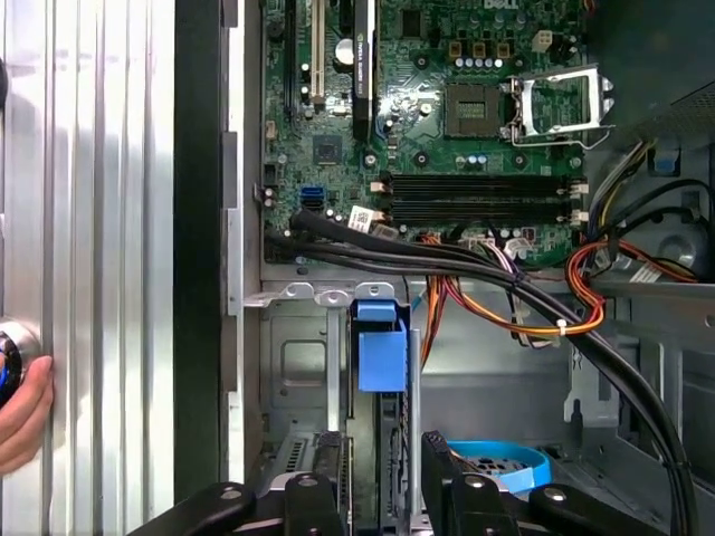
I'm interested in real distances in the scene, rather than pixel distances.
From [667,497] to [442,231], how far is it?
8.25 inches

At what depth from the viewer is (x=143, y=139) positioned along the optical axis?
34.8cm

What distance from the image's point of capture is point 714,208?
1.095 ft

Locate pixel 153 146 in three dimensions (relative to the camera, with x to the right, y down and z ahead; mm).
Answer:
(-162, -100, 347)

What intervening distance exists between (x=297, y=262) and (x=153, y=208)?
124 millimetres

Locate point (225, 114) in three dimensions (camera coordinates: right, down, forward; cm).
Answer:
(-5.4, -6.5, 18.0)

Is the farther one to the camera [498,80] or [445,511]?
[498,80]

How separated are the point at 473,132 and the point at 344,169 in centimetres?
10.1

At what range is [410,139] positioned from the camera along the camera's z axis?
1.094 ft

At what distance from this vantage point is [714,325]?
21.7 centimetres

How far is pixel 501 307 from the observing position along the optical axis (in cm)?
35.0

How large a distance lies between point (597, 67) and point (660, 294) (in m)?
0.173

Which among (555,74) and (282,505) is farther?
(555,74)

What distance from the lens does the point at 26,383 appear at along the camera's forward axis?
1.064ft

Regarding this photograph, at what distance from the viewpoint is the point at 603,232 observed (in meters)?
0.321

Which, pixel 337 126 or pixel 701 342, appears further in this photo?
pixel 337 126

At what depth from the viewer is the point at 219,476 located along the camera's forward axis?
17.7 centimetres

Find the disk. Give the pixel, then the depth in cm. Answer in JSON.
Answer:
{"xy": [381, 355], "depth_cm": 19.3}
